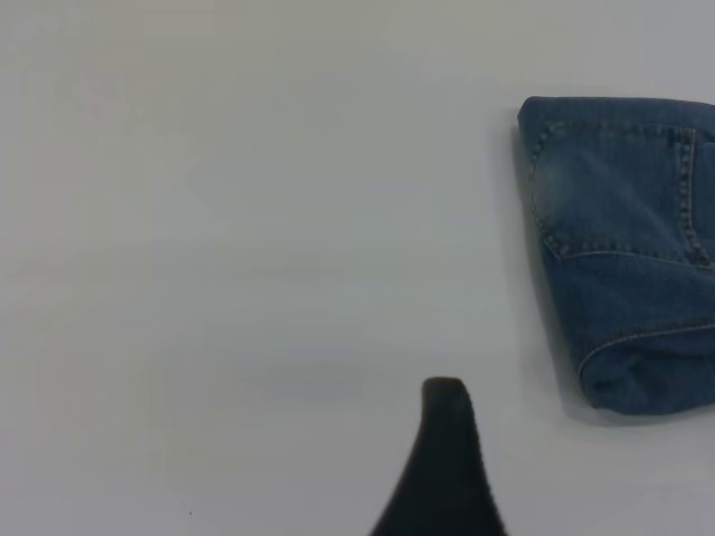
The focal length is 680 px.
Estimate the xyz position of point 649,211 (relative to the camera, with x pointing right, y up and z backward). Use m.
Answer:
(0.208, 0.047, -0.504)

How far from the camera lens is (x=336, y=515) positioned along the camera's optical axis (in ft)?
1.330

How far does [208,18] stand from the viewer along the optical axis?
615 mm

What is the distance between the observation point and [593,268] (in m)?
0.485

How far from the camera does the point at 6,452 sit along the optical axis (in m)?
0.408

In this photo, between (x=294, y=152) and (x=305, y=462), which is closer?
(x=305, y=462)

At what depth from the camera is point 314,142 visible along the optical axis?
1.812ft

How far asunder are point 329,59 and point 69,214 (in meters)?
0.255

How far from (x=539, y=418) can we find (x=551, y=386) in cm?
2.5

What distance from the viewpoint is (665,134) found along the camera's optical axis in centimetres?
52.9

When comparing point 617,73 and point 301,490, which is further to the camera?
point 617,73

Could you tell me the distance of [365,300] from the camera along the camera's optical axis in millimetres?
481

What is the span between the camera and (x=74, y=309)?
45.9cm

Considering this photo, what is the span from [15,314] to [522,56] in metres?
0.468

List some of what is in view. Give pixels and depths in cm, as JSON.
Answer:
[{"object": "pants", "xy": [626, 256], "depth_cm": 48.7}]

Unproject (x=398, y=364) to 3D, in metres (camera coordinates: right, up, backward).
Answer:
(0.022, -0.060, -0.459)

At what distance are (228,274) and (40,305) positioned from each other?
0.404 ft
